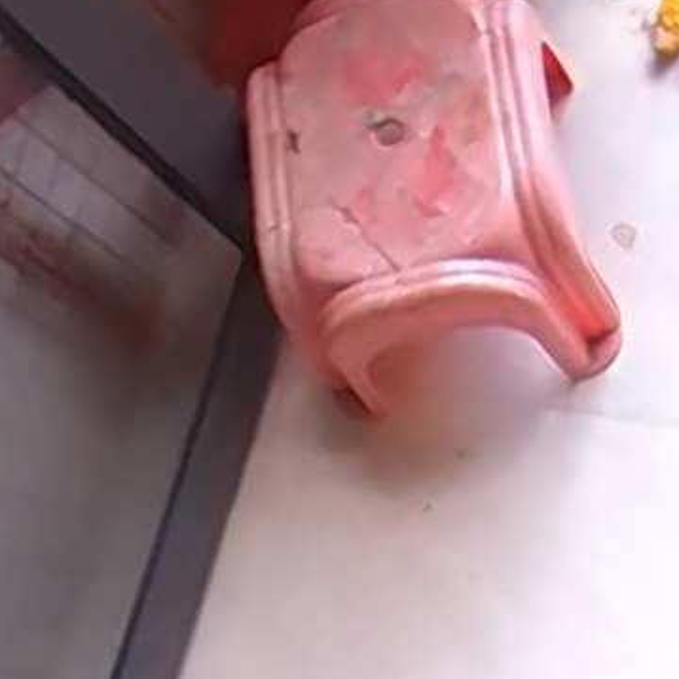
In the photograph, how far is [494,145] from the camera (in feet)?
3.322

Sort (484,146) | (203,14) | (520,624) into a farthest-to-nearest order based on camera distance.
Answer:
1. (203,14)
2. (520,624)
3. (484,146)

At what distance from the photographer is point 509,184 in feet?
3.281

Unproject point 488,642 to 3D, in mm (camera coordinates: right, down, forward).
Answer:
(136, 275, 1137)

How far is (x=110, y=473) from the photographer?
4.110ft

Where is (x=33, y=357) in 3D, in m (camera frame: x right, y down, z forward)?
(-0.279, 0.016, 1.171)

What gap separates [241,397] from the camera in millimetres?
1219

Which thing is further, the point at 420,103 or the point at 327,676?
the point at 327,676

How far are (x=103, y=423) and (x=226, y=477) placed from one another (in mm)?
135

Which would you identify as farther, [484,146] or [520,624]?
[520,624]

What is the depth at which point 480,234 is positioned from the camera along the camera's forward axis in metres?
0.997

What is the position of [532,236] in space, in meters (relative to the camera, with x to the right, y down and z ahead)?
(0.158, -0.085, 1.019)

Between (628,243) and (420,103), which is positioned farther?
(628,243)

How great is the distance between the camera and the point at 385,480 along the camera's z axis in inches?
47.77

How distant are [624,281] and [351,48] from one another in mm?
337

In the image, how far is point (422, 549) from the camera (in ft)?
3.881

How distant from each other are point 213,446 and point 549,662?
14.78 inches

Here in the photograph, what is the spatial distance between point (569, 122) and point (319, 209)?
0.316 meters

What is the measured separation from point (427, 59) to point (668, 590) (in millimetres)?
508

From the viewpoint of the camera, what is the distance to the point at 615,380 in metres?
1.164

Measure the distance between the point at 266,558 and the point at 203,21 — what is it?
0.649 metres

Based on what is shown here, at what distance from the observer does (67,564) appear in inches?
47.88

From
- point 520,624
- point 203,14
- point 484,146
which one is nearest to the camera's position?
point 484,146
